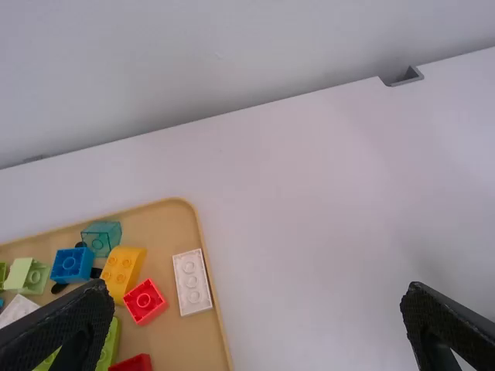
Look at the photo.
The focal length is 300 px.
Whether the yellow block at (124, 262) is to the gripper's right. no
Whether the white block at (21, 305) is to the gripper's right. no
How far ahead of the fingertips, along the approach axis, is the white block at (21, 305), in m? Close to 0.153 metres.
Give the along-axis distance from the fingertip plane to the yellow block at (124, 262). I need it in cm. I'd say 18.3 centimetres.
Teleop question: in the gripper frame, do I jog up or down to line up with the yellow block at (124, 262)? It's down in the gripper's frame.
